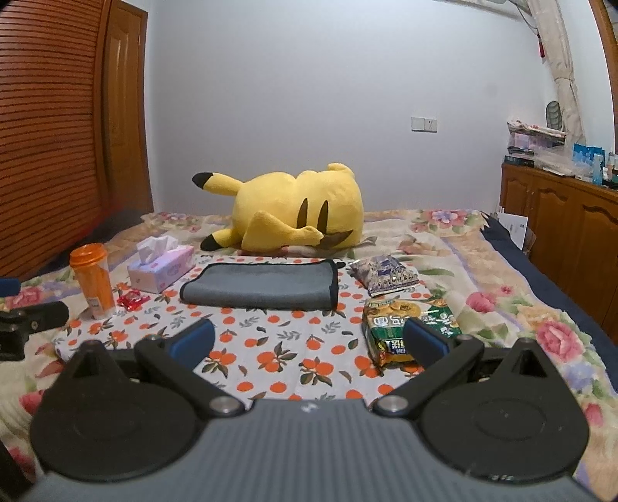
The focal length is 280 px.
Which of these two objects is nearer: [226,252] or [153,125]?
[226,252]

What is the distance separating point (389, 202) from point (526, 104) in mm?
1304

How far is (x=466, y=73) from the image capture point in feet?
4.581

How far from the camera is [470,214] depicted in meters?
0.994

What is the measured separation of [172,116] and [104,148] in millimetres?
1055

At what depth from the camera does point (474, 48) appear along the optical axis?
1.310 meters

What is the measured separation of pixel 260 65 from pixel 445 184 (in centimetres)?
145.5

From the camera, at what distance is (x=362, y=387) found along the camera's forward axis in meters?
0.317

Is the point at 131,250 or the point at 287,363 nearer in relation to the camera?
the point at 287,363

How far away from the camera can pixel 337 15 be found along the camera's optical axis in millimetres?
1378

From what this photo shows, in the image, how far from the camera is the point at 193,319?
1.519ft

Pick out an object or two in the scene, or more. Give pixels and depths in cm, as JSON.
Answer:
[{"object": "red wrapper", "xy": [131, 300], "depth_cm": 49.2}]

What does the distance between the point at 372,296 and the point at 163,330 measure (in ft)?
1.242

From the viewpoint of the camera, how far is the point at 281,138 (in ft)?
5.687

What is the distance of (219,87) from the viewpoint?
1638mm

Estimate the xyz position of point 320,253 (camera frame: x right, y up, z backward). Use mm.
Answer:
(30, 0, -811)

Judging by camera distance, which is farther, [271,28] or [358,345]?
[271,28]

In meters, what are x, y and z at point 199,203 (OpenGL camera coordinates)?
(-0.807, 0.360, -1.962)
